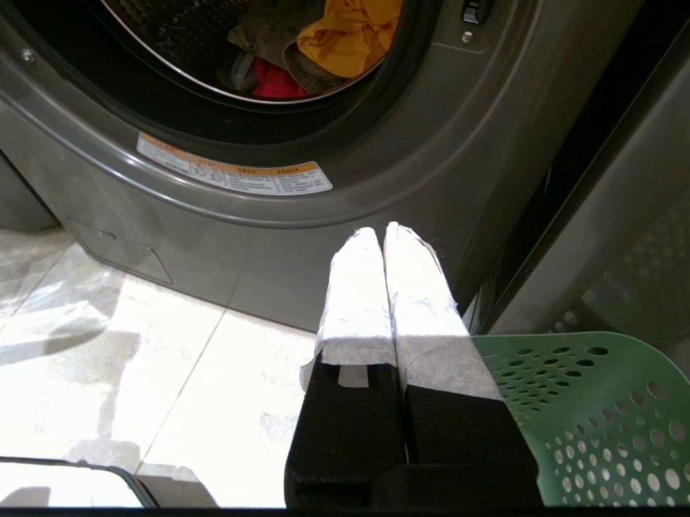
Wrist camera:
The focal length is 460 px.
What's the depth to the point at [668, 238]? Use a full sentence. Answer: In this image, the depth of the point at [668, 238] is roughly 35.3 cm.
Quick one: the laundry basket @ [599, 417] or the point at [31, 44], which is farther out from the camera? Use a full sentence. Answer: Of the point at [31, 44] and the laundry basket @ [599, 417], the one with the larger depth is the laundry basket @ [599, 417].
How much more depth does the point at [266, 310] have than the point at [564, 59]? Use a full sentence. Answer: In this image, the point at [266, 310] is behind the point at [564, 59] by roughly 43.2 cm.
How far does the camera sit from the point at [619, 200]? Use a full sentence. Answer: The camera is separated from the point at [619, 200] by 36.0 cm.
